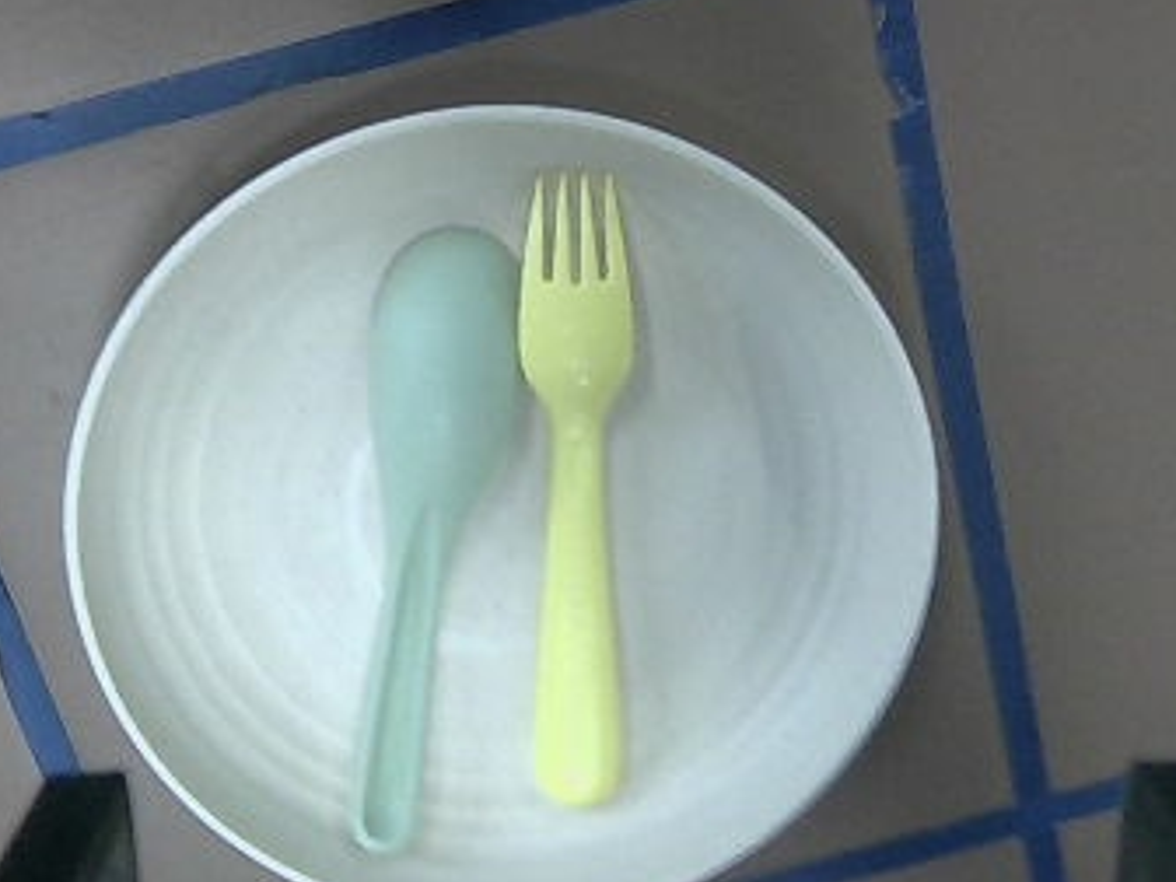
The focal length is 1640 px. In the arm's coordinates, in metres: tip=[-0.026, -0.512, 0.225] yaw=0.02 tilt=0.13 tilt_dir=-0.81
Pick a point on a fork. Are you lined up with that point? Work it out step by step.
Fork: at (575, 292)
Spot straight below the gripper: (492, 284)
Gap right in the picture: about 0.018 m
Gap up in the picture: about 0.000 m
Picture right, in the arm's axes = (cos(yaw), sin(yaw)) = (cos(0.02), sin(0.02)) = (1.000, 0.020)
Picture up, in the arm's axes = (-sin(yaw), cos(yaw)) = (-0.020, 1.000)
Move = gap right * picture right + gap up * picture up = 0.018 * (1.000, 0.020) + 0.000 * (-0.020, 1.000) = (0.018, 0.000) m
New position = tip + move = (-0.026, -0.512) + (0.018, 0.000) = (-0.008, -0.512) m
Length of the move = sqrt(0.018^2 + 0.000^2) = 0.018 m
Lined up (within 0.02 m)? 0.018 < 0.02, so yes
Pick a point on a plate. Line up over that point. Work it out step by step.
Plate: at (771, 428)
Spot straight below the gripper: (492, 284)
Gap right in the picture: about 0.067 m
Gap up in the picture: about -0.040 m
Picture right, in the arm's axes = (cos(yaw), sin(yaw)) = (cos(0.02), sin(0.02)) = (1.000, 0.020)
Picture up, in the arm's axes = (-sin(yaw), cos(yaw)) = (-0.020, 1.000)
Move = gap right * picture right + gap up * picture up = 0.067 * (1.000, 0.020) + (-0.040) * (-0.020, 1.000) = (0.068, -0.039) m
New position = tip + move = (-0.026, -0.512) + (0.068, -0.039) = (0.042, -0.551) m
Length of the move = sqrt(0.068^2 + (-0.039)^2) = 0.078 m
Already lined up (within 0.02 m)? 0.078 >= 0.02, so no
